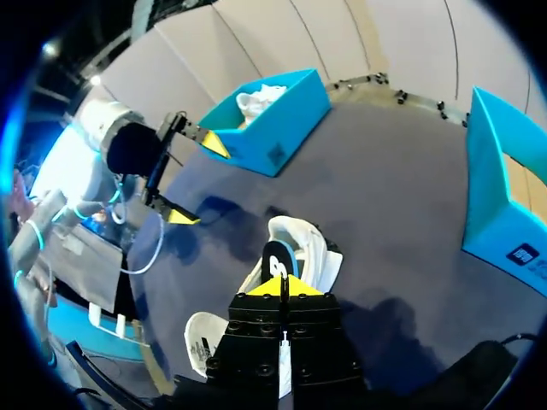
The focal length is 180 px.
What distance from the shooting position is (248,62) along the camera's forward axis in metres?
1.540

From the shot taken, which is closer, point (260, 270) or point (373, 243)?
point (260, 270)

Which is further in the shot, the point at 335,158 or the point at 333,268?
the point at 335,158

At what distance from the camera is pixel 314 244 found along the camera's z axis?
7.94 inches

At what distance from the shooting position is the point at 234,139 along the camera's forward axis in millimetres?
355

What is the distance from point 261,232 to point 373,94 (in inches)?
90.25

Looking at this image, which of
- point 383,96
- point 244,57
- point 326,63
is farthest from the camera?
point 326,63

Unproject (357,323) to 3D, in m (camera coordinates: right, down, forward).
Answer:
(0.101, 0.159, 0.202)

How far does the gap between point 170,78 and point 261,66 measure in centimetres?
113.0

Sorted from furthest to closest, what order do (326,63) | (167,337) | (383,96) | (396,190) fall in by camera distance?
(326,63) > (383,96) > (167,337) > (396,190)

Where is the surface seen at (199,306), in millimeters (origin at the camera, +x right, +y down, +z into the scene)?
(-189, 211, 321)

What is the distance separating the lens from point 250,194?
0.423m

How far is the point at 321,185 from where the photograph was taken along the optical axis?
0.348 metres

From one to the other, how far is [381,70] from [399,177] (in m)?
2.582

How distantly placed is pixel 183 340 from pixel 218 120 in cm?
71.7

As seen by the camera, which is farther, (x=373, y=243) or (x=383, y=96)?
(x=383, y=96)

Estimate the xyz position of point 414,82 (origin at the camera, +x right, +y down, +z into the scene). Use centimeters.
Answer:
(137.6, -136.0, 116.9)

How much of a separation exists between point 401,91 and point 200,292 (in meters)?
2.446

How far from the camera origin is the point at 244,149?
37.3 cm

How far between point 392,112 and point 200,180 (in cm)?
64.3

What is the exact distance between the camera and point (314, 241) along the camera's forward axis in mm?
205

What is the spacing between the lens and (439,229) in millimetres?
207

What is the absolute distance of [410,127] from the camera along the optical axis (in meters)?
0.320
